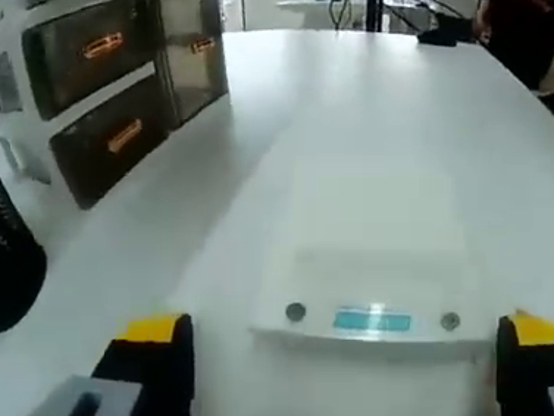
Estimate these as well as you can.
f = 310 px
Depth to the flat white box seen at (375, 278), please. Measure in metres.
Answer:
About 0.138 metres.
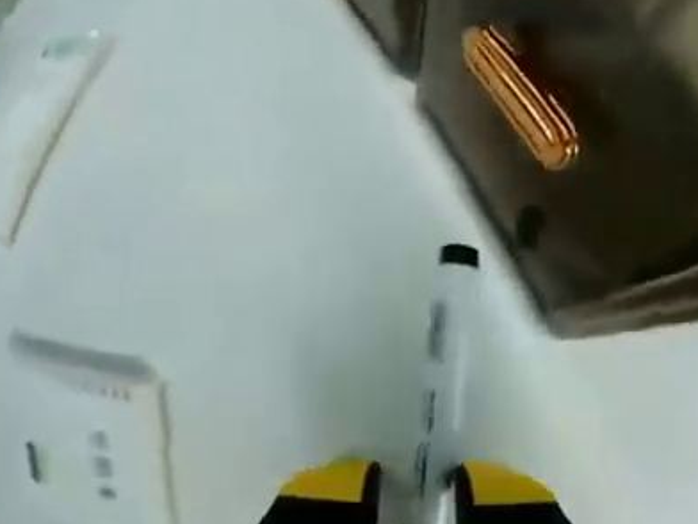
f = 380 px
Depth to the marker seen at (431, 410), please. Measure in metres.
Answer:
About 0.112 metres.
